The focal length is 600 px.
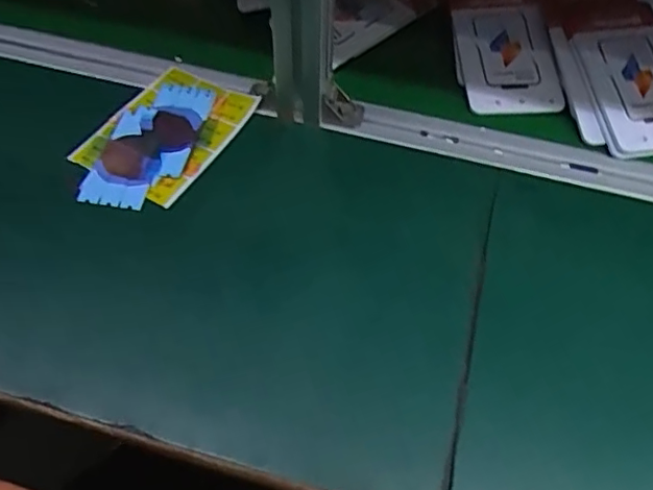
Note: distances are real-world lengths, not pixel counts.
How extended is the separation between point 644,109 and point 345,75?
0.867ft

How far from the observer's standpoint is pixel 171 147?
49.4 cm

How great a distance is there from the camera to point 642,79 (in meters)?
0.532

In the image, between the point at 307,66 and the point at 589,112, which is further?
the point at 589,112

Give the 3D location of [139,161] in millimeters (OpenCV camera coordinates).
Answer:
(-153, -69, 491)

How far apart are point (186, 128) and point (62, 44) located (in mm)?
150

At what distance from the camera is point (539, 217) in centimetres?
48.6

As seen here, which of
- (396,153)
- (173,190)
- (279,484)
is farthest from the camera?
(396,153)

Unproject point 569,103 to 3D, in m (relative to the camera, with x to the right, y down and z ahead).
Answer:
(0.215, -0.125, 0.532)

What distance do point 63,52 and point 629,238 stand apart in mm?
517

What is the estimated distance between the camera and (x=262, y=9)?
56.5 cm

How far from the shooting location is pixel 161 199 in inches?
18.45

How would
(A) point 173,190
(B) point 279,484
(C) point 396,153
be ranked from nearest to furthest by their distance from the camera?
(B) point 279,484
(A) point 173,190
(C) point 396,153

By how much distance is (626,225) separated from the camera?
0.487 metres

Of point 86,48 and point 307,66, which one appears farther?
point 86,48

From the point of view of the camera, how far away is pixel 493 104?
0.541m

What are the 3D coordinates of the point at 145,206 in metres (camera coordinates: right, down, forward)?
(-0.141, -0.030, 0.469)

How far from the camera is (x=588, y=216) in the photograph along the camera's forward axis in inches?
19.31

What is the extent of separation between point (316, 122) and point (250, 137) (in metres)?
0.060

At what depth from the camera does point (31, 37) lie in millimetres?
547

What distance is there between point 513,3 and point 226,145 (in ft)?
1.017

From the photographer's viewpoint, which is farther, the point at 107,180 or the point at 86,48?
the point at 86,48

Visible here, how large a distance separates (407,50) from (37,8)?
0.370 meters
